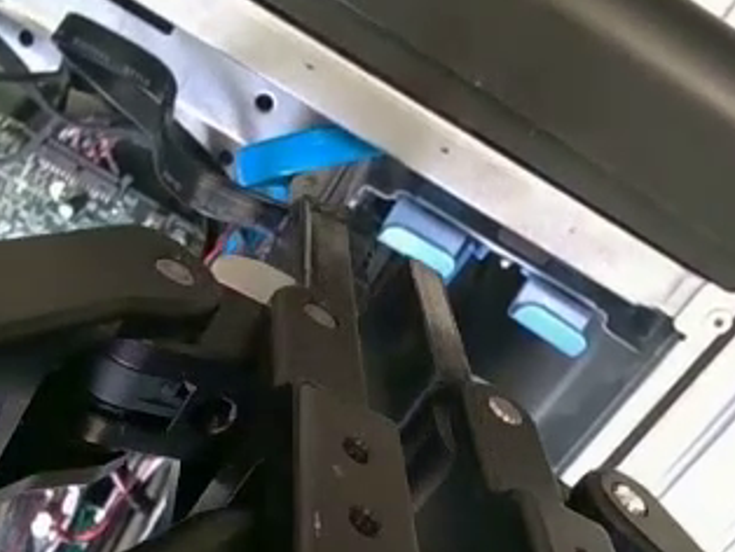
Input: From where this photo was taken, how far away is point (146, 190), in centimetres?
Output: I'd estimate 33.7 centimetres.
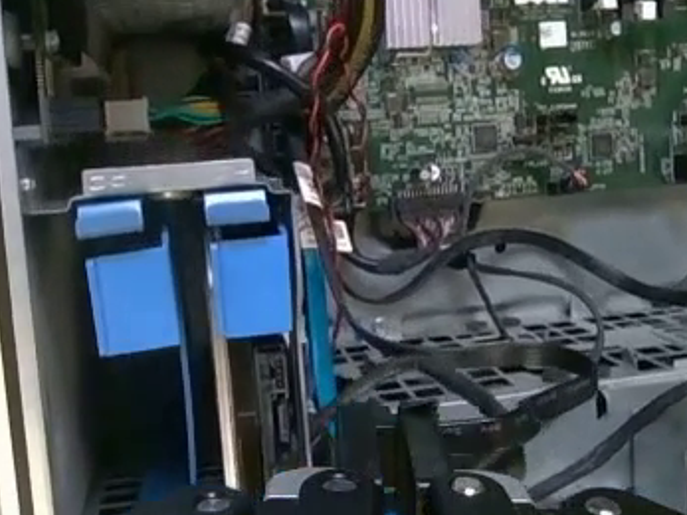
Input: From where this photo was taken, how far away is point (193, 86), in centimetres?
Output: I'd estimate 32.6 centimetres.
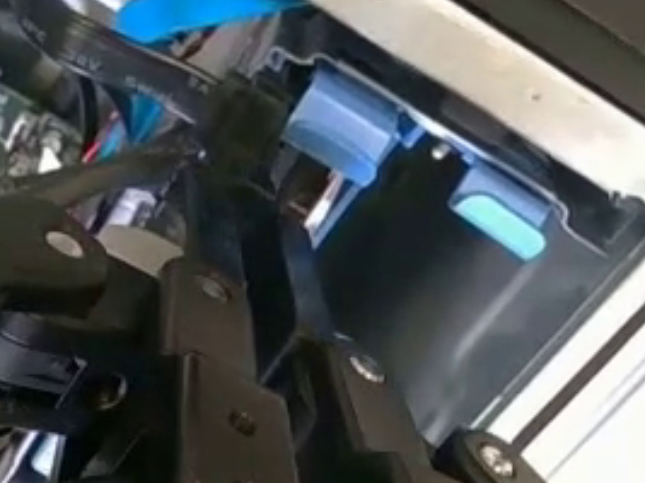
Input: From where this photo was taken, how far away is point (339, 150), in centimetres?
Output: I'd estimate 16.1 centimetres.
